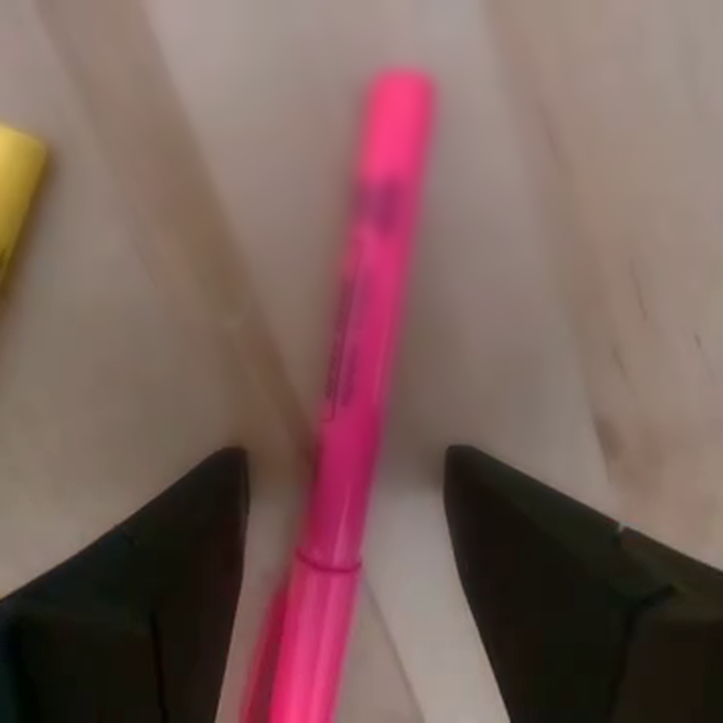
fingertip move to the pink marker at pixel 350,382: left by 0.1 cm / up by 2.1 cm / back by 0.8 cm
